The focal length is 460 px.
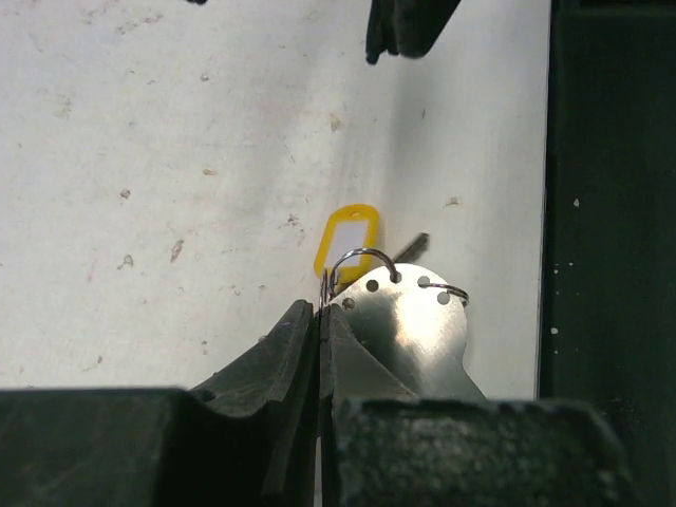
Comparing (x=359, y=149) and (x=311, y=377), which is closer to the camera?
(x=311, y=377)

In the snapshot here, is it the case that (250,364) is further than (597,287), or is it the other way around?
(597,287)

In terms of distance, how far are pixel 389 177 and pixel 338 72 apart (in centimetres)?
7.0

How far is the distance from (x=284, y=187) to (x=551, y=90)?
13.5 cm

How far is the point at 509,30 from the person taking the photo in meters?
0.236

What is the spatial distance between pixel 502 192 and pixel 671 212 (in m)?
0.067

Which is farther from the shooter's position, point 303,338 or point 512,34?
point 512,34

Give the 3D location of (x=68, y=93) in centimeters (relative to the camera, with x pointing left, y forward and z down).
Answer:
(15.3, 25.6, -9.1)

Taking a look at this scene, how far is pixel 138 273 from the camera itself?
0.670 feet

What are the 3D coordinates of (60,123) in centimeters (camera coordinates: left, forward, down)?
(15.2, 24.8, -7.1)

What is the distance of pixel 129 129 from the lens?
0.240 meters

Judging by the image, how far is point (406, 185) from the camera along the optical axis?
20.6cm

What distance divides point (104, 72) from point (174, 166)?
87mm

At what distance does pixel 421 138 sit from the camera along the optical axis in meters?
0.215

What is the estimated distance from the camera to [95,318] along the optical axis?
19.8cm

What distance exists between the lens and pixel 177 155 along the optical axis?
0.228 meters

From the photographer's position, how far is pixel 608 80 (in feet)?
0.707
